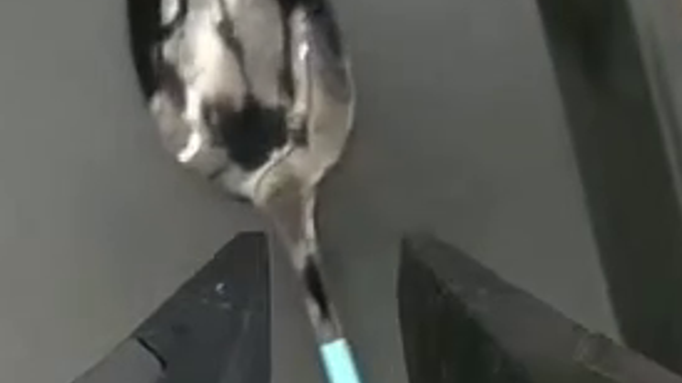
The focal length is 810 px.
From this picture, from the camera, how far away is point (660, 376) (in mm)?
69

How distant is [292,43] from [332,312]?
0.059 metres

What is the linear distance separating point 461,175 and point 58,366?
3.78 inches

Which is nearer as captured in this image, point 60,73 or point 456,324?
point 456,324

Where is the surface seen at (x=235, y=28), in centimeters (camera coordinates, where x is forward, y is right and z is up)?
(14.9, -2.0, 3.1)

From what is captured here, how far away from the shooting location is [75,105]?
16.7 cm

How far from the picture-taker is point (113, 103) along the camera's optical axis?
0.548 feet

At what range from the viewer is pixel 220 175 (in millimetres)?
159

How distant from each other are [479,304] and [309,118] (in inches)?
3.07

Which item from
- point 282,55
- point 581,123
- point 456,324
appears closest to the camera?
point 456,324

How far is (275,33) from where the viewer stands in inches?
5.87

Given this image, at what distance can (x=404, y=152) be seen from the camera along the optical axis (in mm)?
171

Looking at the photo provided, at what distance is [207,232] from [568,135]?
0.078m

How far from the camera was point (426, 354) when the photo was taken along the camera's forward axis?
0.093 m

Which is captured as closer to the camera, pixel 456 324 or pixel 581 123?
pixel 456 324

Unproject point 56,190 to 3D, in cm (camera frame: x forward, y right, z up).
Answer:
(16.9, -6.1, 0.0)

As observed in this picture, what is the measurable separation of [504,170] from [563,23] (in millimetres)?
32

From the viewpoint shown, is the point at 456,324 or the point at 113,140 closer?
the point at 456,324

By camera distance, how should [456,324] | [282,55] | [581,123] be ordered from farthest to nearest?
[581,123] > [282,55] > [456,324]

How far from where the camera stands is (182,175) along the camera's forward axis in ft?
0.556

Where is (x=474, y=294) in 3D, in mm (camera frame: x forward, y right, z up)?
(84, 13, -10)

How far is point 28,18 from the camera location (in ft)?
0.539

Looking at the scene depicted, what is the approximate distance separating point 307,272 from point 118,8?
0.225 feet
